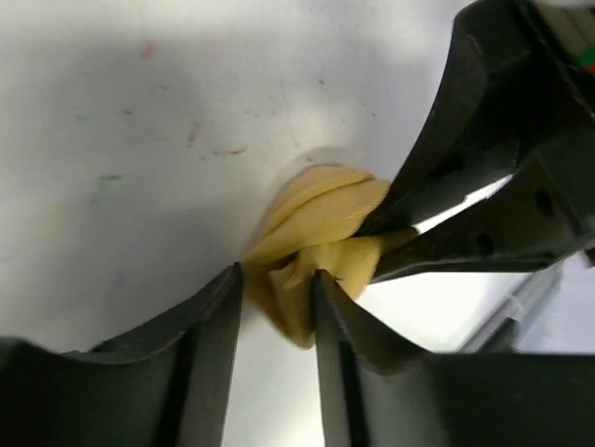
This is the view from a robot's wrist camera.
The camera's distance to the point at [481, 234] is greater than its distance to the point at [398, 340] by 0.040 m.
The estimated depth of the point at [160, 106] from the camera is 0.119 m.
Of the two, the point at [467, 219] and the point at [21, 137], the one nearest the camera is the point at [21, 137].
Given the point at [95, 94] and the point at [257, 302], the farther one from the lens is the point at [257, 302].
